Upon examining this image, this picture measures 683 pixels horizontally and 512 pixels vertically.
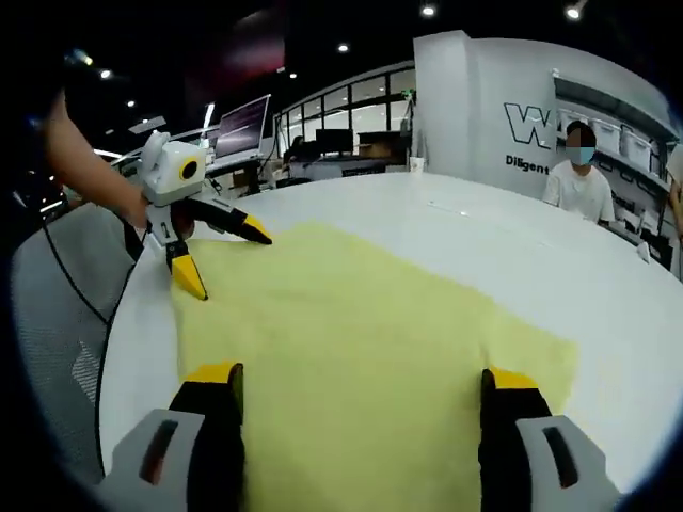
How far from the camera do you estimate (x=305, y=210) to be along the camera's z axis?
496 millimetres

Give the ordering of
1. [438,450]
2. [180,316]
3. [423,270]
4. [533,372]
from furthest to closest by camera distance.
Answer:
[423,270], [180,316], [533,372], [438,450]

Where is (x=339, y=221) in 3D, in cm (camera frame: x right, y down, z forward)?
(-2.3, -8.0, 40.4)

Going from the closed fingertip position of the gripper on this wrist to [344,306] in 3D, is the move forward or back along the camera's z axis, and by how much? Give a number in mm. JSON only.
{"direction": "forward", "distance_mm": 51}

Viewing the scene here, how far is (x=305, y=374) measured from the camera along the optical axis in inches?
4.54

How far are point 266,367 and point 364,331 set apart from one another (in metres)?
0.07

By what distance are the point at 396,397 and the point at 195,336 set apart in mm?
146

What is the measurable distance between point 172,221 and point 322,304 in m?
0.22

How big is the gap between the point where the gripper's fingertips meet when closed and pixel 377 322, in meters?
0.04

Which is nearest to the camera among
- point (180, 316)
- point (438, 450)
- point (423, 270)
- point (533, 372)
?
point (438, 450)

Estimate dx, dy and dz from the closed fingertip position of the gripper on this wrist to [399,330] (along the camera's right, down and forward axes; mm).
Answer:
(22, -10, 24)

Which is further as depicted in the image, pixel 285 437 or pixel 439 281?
pixel 439 281

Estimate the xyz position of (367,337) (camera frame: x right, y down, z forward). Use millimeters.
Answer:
(10, 49, 147)

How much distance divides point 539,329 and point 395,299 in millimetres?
133

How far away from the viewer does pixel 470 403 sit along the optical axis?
91 millimetres

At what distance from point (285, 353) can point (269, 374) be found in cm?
1.8

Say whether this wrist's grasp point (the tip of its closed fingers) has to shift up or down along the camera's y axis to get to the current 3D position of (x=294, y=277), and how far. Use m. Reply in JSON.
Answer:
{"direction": "up", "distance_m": 0.043}

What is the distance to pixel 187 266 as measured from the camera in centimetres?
19.0

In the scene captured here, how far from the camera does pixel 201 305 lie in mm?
170

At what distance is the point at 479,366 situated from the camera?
11.3 centimetres

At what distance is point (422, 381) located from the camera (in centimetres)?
11.2

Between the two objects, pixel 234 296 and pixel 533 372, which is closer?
pixel 533 372

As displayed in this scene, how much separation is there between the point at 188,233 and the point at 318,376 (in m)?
0.27

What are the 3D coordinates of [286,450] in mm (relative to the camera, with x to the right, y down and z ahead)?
(-31, 86, 75)

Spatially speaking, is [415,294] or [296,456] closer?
[296,456]

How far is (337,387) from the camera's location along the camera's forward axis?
0.11 meters

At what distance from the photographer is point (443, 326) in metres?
0.15
